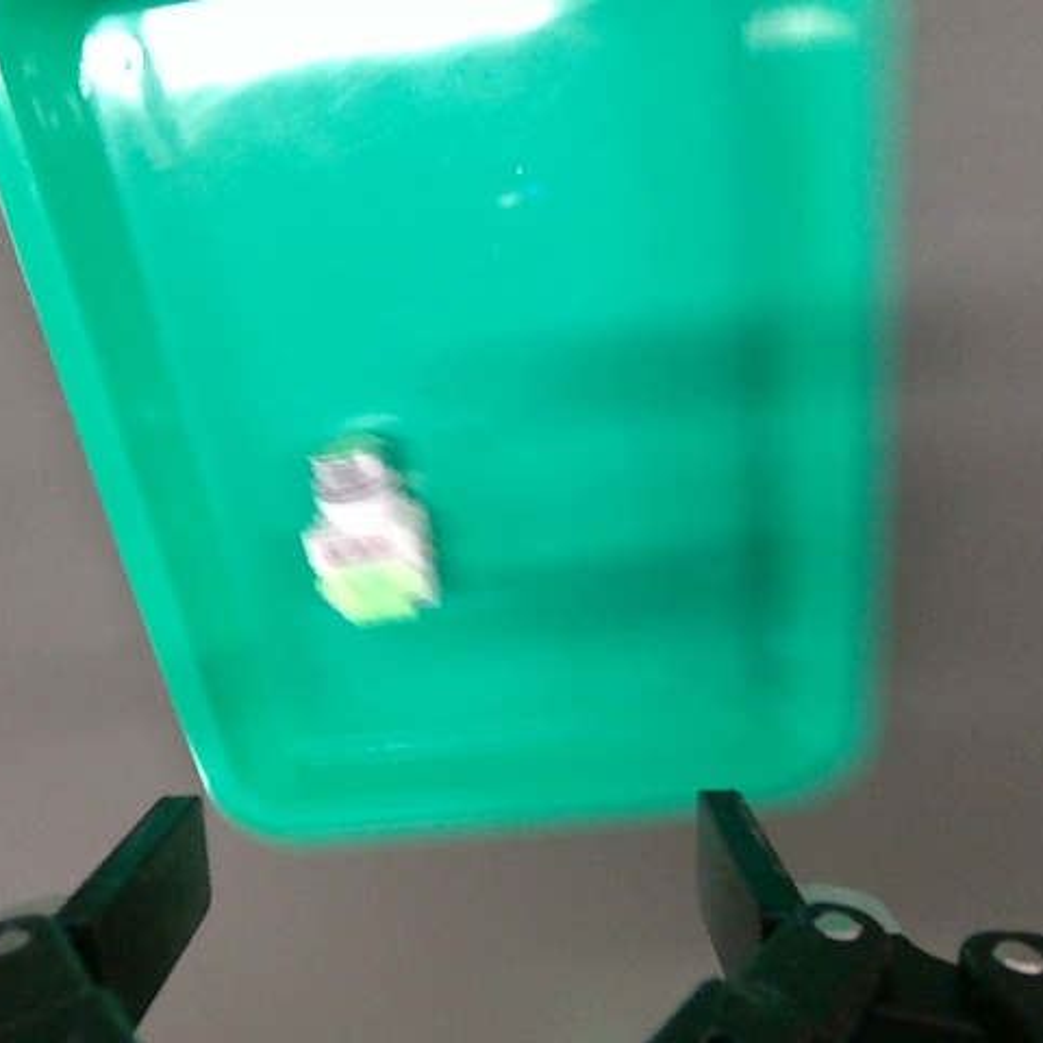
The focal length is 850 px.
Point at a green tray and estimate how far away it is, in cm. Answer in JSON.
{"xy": [561, 248], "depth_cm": 27.9}
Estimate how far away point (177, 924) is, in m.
0.136
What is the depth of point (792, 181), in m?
0.262
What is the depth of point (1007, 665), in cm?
33.4
